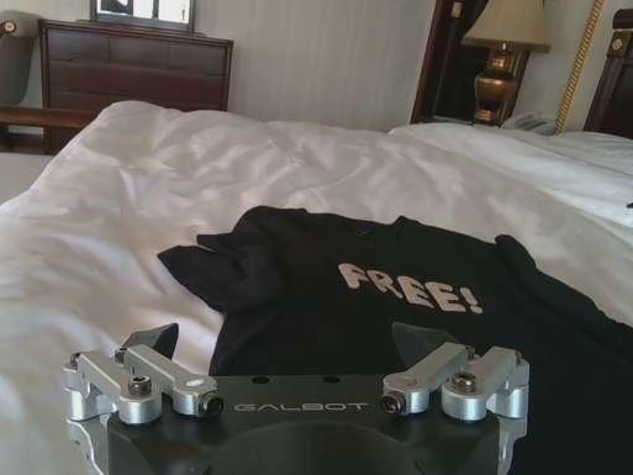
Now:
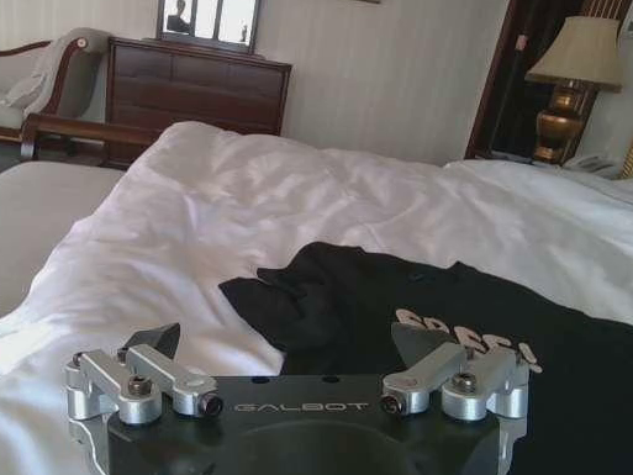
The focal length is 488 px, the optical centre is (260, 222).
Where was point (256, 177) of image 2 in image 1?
[198, 150]
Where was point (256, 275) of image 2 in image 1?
[196, 242]
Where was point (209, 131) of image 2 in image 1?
[149, 109]
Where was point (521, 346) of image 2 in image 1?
[462, 290]
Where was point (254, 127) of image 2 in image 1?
[199, 105]
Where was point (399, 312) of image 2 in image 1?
[342, 267]
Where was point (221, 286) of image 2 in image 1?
[160, 255]
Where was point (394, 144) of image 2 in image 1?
[341, 117]
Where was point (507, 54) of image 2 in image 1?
[444, 21]
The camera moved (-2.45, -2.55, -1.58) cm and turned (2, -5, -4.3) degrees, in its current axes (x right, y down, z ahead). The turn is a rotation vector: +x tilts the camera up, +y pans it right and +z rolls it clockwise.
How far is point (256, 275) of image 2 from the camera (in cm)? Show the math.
Match in image 1: (196, 242)
Lens distortion: small
Without the rotation = (196, 242) rotated by (-2, 5, 4.3) degrees = (237, 256)
Parallax in x = 237 - 256 = -19 px
Pixels from centre = 237 - 260 = -23 px
Depth = (focal length * move right - pixels from centre * move ahead) / parallax = (488 * (-2.45) - (-23) * (-1.58)) / (-19) = (-1195.6 - 36.34) / (-19) = -1231.94 / (-19) = 64.8 cm
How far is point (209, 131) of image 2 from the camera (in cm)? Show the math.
Match in image 1: (149, 109)
Lens distortion: small
Without the rotation = (149, 109) rotated by (-2, 5, 4.3) degrees = (202, 122)
Parallax in y = 122 - 131 = -9 px, too small to triangulate
Estimated depth ≈ 161.6 cm
